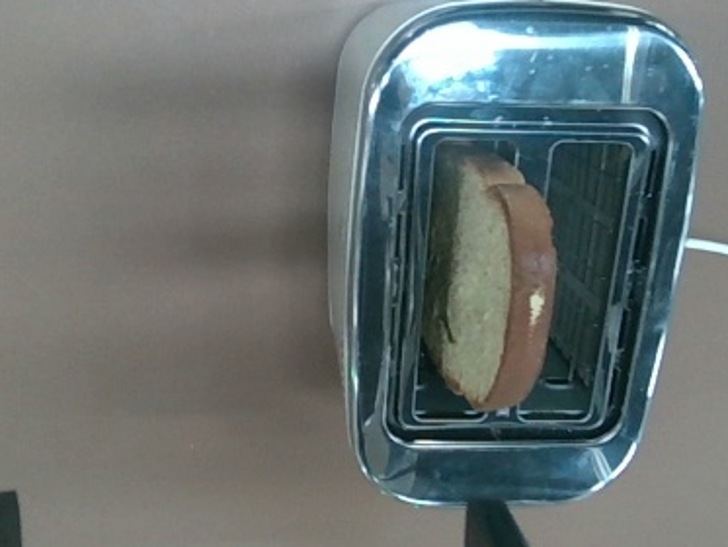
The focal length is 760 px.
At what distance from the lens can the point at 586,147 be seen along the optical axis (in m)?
0.361

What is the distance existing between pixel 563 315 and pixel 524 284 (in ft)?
0.422

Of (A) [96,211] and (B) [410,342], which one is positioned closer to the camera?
(B) [410,342]

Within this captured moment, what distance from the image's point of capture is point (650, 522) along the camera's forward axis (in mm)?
648

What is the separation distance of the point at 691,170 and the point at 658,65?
52 millimetres

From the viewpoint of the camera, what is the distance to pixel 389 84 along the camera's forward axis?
0.320 m

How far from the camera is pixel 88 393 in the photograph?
55.8cm

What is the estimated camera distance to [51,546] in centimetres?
60.1

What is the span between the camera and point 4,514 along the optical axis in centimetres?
14.2

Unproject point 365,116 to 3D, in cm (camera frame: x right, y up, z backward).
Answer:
(0.0, 6.9, -32.8)

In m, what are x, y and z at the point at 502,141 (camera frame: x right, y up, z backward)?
(0.061, 0.059, -0.338)

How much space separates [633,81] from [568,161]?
47mm

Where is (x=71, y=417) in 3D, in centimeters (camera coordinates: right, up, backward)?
(-22.3, -10.9, -56.3)

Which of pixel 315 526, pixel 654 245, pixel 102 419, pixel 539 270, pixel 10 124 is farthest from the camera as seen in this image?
pixel 315 526

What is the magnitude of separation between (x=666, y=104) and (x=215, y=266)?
0.316 metres

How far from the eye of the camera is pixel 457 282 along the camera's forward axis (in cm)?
35.3

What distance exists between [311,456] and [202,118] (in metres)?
0.273

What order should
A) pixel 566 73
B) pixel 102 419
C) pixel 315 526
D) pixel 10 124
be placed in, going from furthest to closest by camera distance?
pixel 315 526 → pixel 102 419 → pixel 10 124 → pixel 566 73

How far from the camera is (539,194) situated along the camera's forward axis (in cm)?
31.3

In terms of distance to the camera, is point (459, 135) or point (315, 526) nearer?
point (459, 135)

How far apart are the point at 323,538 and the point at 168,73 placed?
38.5 cm

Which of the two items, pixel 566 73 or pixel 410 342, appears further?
pixel 410 342

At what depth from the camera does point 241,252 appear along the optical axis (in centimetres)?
53.1
